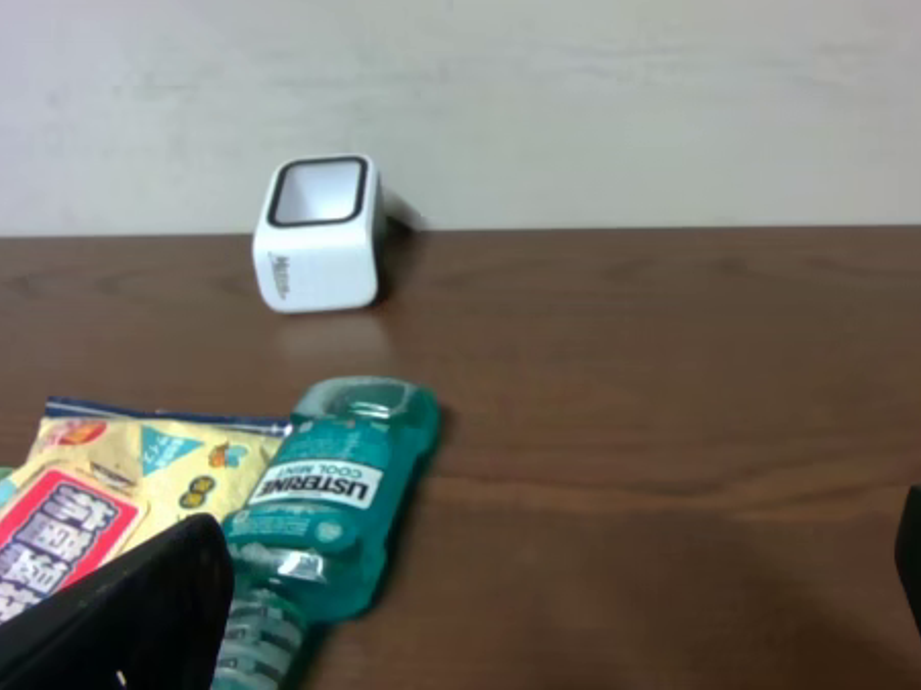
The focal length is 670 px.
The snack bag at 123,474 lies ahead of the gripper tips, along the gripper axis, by 174 millimetres.
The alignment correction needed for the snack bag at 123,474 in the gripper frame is 197 millimetres left and 121 millimetres down.
